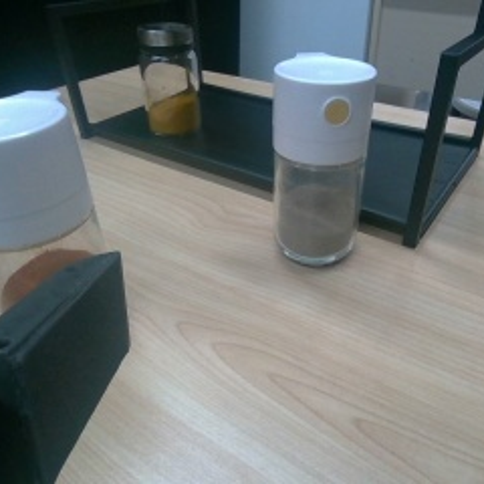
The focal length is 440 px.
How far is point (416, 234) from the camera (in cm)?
33.8
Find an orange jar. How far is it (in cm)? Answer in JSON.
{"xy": [9, 198], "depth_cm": 18.5}
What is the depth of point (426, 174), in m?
0.300
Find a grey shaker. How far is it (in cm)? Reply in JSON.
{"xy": [319, 156], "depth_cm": 27.0}
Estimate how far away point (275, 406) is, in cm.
22.7
